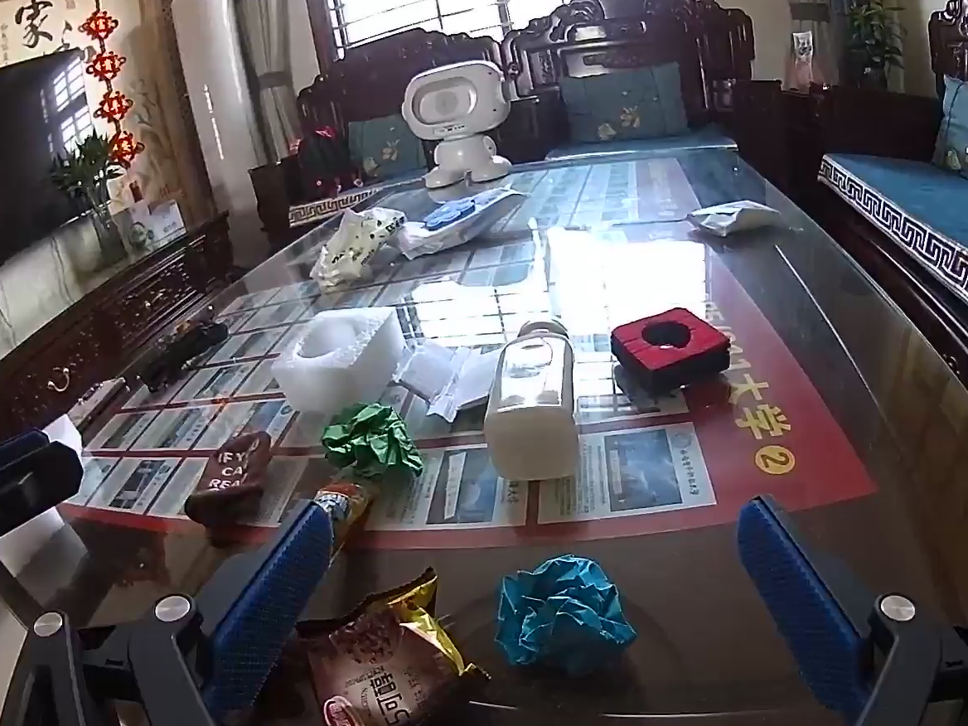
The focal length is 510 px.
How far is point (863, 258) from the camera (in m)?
1.119
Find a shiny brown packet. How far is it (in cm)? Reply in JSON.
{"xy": [384, 668], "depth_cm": 17.5}
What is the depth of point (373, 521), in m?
0.289
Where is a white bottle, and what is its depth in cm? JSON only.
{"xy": [531, 433], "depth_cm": 27.4}
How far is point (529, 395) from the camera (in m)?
0.283
